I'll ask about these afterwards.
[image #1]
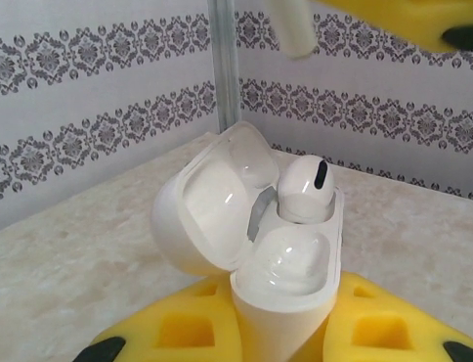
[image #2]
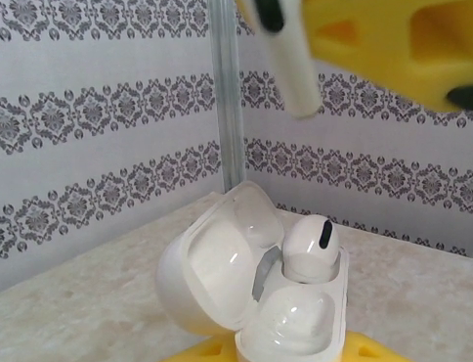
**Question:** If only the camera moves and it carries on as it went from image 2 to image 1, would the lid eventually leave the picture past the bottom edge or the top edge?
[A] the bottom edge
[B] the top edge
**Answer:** [B] the top edge

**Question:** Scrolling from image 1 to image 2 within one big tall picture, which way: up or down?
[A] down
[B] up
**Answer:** [B] up

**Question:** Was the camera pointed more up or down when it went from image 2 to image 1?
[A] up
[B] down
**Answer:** [B] down

